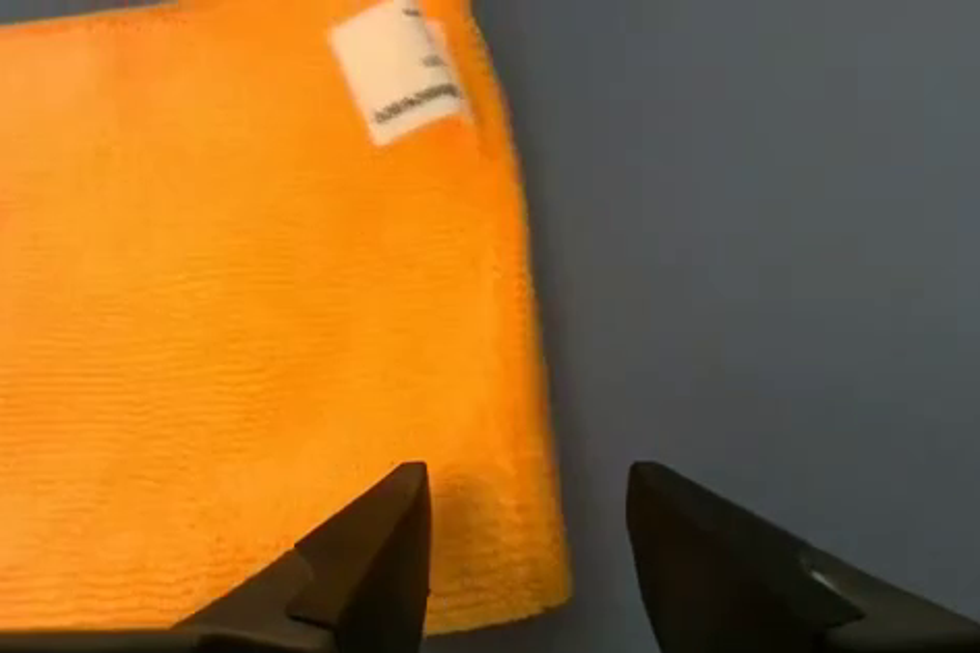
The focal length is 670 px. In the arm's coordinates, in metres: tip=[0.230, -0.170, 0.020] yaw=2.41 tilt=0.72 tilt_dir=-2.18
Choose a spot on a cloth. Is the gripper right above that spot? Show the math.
Cloth: pixel (108, 311)
Spot straight below the gripper: (529, 512)
Error right in the image ≈ -0.090 m
Error up in the image ≈ 0.044 m
Image right, in the arm's axes = (cos(yaw), sin(yaw)) = (cos(2.41), sin(2.41)) = (-0.744, 0.668)
Image up, in the arm's axes = (-sin(yaw), cos(yaw)) = (-0.668, -0.744)
Move = error right * image right + error up * image up = -0.090 * (-0.744, 0.668) + 0.044 * (-0.668, -0.744) = (0.038, -0.093) m
Goal = tip + move = (0.230, -0.170) + (0.038, -0.093) = (0.268, -0.263) m
Distance to move = sqrt(0.038^2 + (-0.093)^2) = 0.100 m
Lined up (within 0.02 m)? 0.100 >= 0.02, so no
